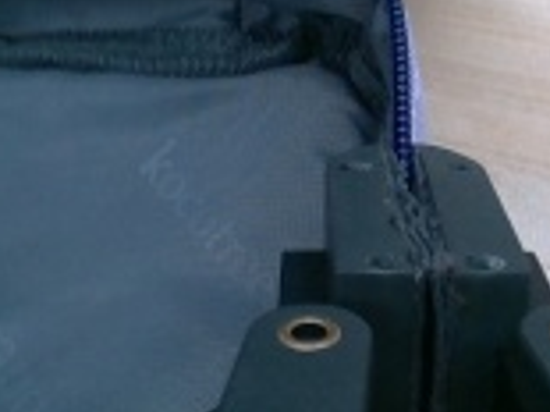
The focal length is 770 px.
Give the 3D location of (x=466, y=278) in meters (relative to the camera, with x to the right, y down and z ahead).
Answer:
(0.019, 0.007, 0.076)

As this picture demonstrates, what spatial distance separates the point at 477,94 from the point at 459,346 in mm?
88

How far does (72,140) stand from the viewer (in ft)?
0.506

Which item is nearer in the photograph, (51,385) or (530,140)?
(51,385)

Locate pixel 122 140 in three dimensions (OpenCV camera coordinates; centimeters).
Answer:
(-2.9, -1.3, 15.3)

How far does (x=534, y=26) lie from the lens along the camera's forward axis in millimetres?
158

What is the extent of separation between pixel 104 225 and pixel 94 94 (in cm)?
3.8

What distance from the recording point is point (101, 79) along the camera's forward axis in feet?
0.540

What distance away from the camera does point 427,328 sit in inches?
3.17

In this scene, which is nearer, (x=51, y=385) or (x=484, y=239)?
(x=484, y=239)

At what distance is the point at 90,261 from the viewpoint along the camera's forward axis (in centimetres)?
13.2

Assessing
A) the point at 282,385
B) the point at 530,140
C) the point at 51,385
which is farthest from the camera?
the point at 530,140

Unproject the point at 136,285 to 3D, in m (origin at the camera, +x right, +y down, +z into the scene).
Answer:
(-0.022, 0.013, 0.128)

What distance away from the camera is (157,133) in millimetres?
154

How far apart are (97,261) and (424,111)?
68 millimetres

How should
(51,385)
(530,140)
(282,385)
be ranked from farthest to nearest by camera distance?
(530,140) > (51,385) > (282,385)

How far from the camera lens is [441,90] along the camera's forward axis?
15.5cm

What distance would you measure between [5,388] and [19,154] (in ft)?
0.176

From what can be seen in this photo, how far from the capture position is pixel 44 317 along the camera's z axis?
0.123m

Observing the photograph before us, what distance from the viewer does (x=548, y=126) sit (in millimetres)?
148
